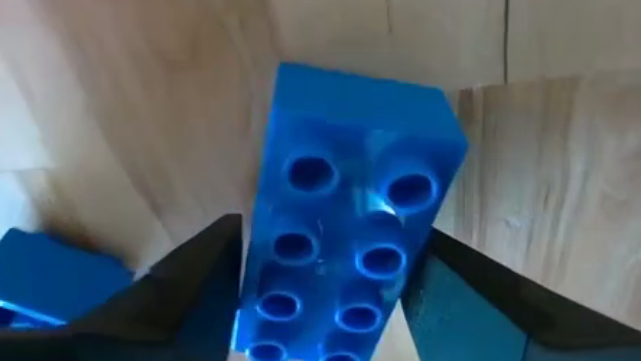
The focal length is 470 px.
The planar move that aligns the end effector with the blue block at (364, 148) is 0.3 centimetres to the right and 3.1 centimetres up.
